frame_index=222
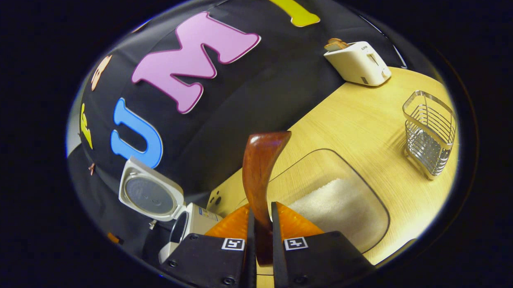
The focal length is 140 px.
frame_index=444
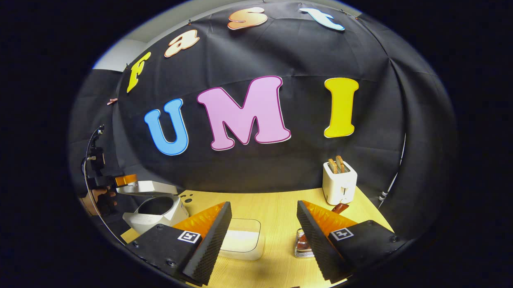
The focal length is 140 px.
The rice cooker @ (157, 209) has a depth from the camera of 359 millimeters.
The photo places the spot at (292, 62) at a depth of 420 millimeters.
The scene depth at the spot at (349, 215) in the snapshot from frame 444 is 366 millimeters.
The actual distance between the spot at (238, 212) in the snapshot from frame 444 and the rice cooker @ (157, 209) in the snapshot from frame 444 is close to 381 millimeters.
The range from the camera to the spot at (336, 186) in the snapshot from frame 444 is 426 millimeters.
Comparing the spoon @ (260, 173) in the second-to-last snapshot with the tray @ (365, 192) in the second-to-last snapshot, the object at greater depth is the tray.
